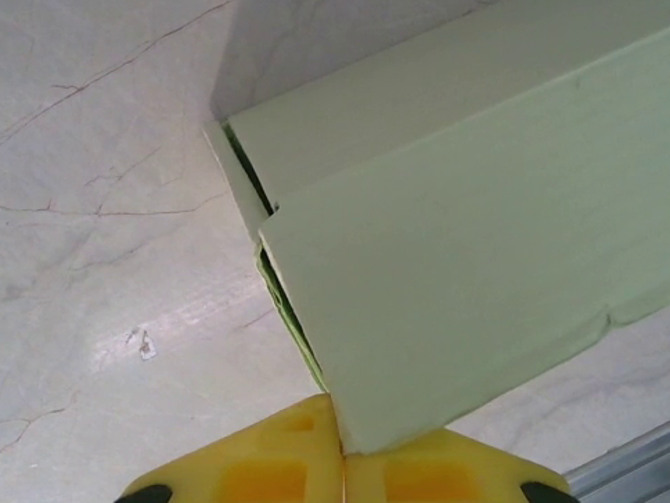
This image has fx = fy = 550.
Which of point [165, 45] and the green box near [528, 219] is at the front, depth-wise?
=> Of the green box near [528, 219] and point [165, 45], the one nearer the lens is the green box near [528, 219].
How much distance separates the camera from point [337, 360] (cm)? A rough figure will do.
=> The picture puts point [337, 360] at a depth of 8 centimetres.
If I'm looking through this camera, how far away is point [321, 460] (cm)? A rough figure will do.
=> Looking through the camera, point [321, 460] is about 7 centimetres away.
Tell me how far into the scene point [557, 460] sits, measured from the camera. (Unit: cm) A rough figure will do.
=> The depth of point [557, 460] is 29 centimetres.
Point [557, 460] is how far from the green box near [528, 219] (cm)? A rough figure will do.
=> The actual distance between the green box near [528, 219] and point [557, 460] is close to 24 centimetres.
